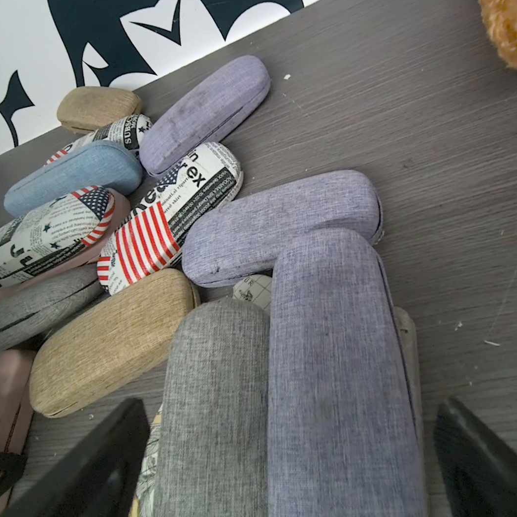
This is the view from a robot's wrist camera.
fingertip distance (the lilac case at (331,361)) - 2.2 inches
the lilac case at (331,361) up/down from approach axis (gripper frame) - 1.2 inches down
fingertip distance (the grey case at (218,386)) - 3.2 inches
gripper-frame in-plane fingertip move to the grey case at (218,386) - 1.5 inches left, 2.0 inches down
